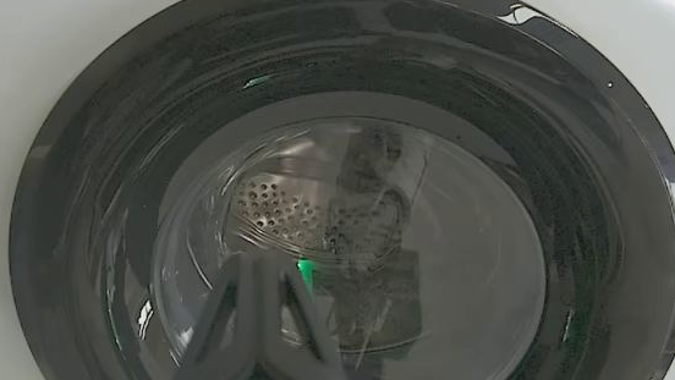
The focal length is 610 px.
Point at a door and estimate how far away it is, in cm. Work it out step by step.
Position in the image: (106, 226)
Opposite edges: (24, 163), (668, 306)
Size in the image = √((668 − 24)² + (306 − 163)²) = 660 px
Physical size ≈ 40.5 cm
Depth = focal length × physical size ÷ size in the image = 610 × 40.5 ÷ 660 = 37.4 cm
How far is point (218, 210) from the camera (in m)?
0.440
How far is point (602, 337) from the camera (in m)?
0.396
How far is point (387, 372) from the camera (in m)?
0.505
